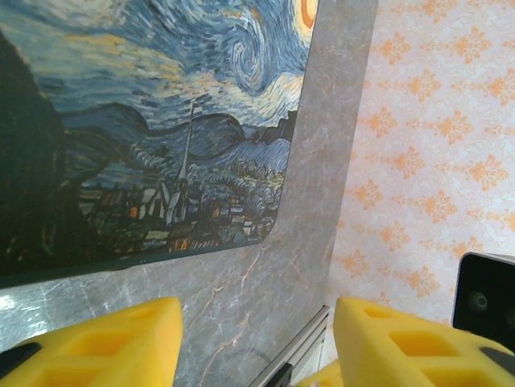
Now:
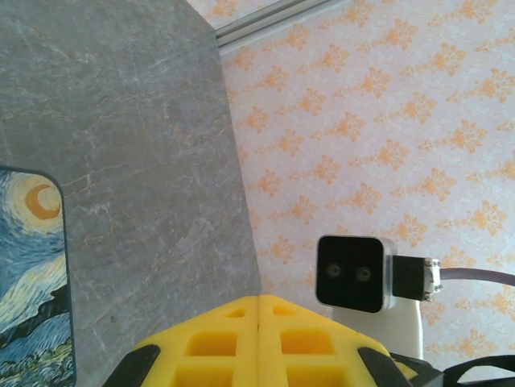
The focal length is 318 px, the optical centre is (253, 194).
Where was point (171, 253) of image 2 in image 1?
[298, 149]
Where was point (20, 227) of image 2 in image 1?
[292, 17]
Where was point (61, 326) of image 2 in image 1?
[284, 153]
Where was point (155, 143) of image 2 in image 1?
[320, 24]
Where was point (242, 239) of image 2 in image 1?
[342, 168]
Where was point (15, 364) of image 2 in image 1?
[257, 167]
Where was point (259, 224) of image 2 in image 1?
[354, 161]
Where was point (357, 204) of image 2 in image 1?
[475, 175]
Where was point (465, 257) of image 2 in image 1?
out of view
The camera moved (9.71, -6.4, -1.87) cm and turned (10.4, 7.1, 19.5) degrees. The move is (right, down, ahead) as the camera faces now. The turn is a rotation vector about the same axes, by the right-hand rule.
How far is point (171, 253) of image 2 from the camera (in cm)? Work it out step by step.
Match in image 1: (298, 149)
Lens distortion: small
With the camera's turn undone = (298, 149) rotated by (-10.4, -7.1, -19.5) degrees = (251, 201)
Disparity in x = 251 − 171 = 80 px
Pixels from centre = 251 − 253 = -2 px
Depth = (focal length × move right − pixels from centre × move ahead) ÷ disparity = (318 × 9.71 − (-2) × (-1.87)) ÷ 80 = (3087.78 − 3.74) ÷ 80 = 3084.04 ÷ 80 = 38.6 cm
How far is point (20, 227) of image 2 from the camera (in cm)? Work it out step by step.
Match in image 1: (292, 17)
Lens distortion: small
With the camera's turn undone = (292, 17) rotated by (-10.4, -7.1, -19.5) degrees = (204, 89)
Disparity in x = 204 − 20 = 184 px
Pixels from centre = 204 − 253 = -49 px
Depth = (focal length × move right − pixels from centre × move ahead) ÷ disparity = (318 × 9.71 − (-49) × (-1.87)) ÷ 184 = (3087.78 − 91.63) ÷ 184 = 2996.15 ÷ 184 = 16.3 cm
